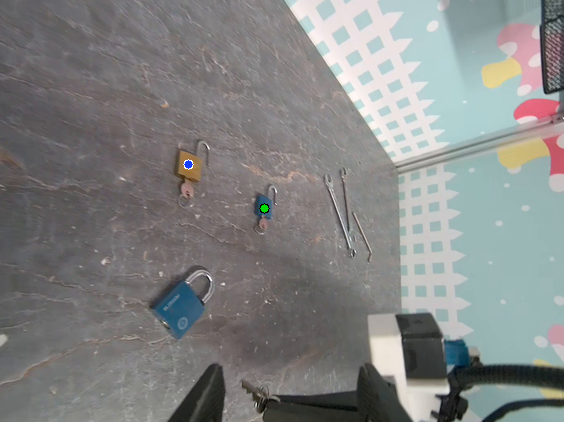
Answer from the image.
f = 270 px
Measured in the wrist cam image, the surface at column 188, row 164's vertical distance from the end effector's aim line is 17 millimeters up.
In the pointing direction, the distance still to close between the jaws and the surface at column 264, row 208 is 273 millimeters.
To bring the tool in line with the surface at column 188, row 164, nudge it left.
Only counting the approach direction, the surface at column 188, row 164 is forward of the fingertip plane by 218 millimeters.
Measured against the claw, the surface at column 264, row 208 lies left.
